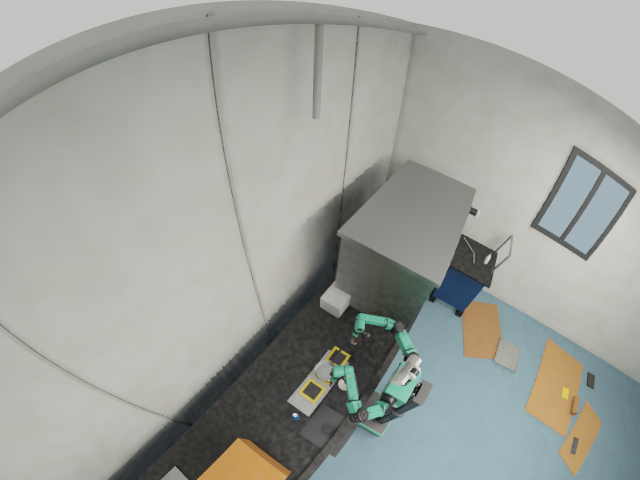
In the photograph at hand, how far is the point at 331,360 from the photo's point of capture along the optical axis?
198.6cm

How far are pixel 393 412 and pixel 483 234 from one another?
2.523 m

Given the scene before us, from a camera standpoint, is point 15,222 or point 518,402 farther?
point 518,402

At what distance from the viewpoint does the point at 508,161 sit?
2.398 metres

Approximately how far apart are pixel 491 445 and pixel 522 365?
1224 millimetres

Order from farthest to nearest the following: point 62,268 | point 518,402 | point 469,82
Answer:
point 518,402 > point 469,82 > point 62,268

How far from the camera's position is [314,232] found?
2.453 meters

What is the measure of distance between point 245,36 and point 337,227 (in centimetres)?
216.1

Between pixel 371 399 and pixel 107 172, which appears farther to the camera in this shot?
pixel 371 399

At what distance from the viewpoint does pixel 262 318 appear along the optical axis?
2.356 meters

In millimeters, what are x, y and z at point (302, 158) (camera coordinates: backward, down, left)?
(-1758, -547, 117)

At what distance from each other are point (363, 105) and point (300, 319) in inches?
75.44

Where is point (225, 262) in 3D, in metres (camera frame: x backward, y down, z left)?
(-1.578, 0.137, 0.576)

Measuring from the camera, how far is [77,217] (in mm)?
697

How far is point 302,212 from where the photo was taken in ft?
6.893

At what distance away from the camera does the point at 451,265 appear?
2861 millimetres

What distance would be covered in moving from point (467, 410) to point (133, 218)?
11.648ft

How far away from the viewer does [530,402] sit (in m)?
2.301

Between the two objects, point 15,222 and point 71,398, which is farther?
point 71,398

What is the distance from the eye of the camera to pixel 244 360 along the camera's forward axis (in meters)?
2.434

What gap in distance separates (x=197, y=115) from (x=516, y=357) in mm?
4230

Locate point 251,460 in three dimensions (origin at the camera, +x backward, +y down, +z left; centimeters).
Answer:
(-118.3, 129.6, 40.2)

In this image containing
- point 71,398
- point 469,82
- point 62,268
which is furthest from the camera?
point 469,82
